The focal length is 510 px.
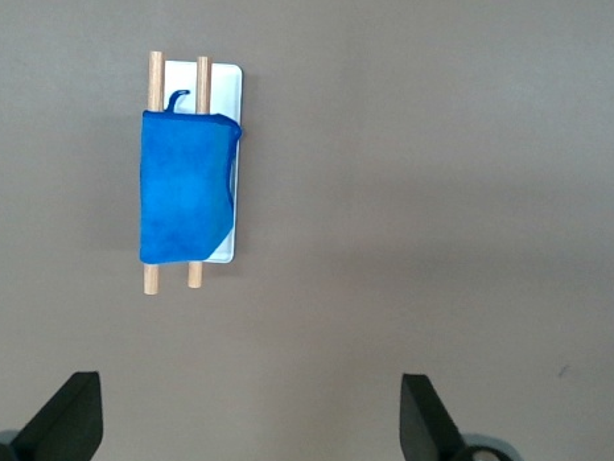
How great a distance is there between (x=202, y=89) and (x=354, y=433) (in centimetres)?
49.1

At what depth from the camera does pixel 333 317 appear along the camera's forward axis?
66.8cm

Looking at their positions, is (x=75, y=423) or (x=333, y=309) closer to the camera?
(x=75, y=423)

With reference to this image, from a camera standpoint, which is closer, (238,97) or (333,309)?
(238,97)

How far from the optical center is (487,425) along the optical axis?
70.9 centimetres

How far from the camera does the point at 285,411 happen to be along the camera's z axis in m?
0.692

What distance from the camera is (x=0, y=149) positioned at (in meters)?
0.605

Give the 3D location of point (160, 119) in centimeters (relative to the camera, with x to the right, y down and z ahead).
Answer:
(-13.9, -10.5, 47.4)

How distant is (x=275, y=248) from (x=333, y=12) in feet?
0.960

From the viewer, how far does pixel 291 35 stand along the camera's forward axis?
59.4 centimetres

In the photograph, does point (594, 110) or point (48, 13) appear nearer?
point (48, 13)

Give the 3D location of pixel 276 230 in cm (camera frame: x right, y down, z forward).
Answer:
(-3.9, 0.0, 64.2)

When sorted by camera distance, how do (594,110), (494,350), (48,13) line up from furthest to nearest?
(494,350), (594,110), (48,13)

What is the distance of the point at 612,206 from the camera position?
65.5 centimetres

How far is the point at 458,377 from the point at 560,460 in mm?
192

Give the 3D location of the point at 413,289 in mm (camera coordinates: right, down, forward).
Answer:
(136, 76, 665)

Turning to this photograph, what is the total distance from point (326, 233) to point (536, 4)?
14.42 inches

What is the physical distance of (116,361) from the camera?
2.188 feet

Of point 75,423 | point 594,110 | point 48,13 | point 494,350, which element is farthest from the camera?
point 494,350

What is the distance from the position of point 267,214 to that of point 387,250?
158 millimetres

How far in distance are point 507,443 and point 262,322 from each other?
1.230 ft

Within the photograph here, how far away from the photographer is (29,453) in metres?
0.116

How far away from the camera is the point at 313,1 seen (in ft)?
1.929
